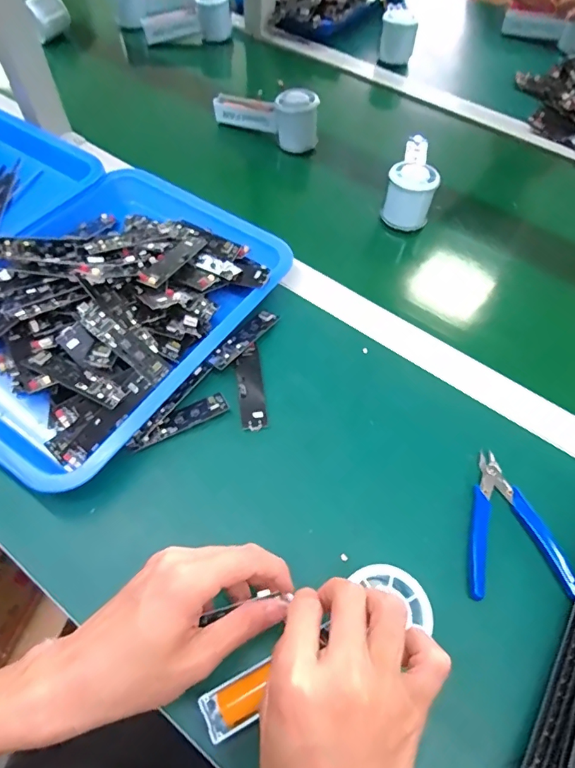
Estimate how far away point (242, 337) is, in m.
0.45
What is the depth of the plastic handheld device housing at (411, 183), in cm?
54.3
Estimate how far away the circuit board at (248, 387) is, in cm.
43.0
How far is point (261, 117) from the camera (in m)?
0.61
